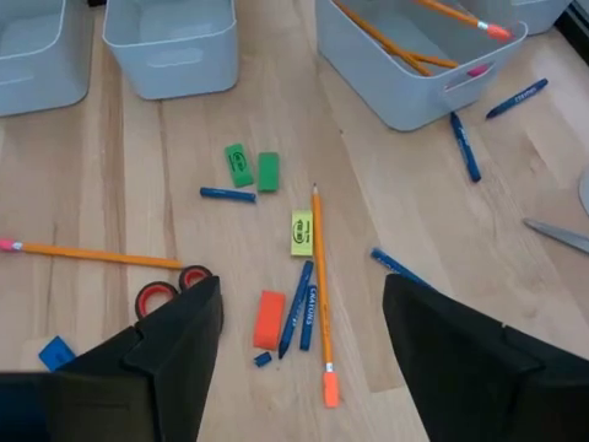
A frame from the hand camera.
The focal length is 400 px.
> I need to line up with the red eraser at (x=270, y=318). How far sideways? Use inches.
0.2 in left, roughly.
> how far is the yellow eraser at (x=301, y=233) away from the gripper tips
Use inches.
Something like 10.3 in.
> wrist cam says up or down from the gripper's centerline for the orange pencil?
Down, in its own frame.
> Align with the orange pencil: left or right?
Pretty sure it's right.
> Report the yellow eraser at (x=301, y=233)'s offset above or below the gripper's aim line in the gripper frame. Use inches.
Move the gripper 3.3 in down.
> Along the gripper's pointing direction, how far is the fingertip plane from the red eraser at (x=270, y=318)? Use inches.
7.4 in forward.
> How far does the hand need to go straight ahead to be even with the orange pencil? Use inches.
About 8.0 in.
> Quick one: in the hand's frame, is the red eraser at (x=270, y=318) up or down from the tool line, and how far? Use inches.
A correction of 5.4 in down.
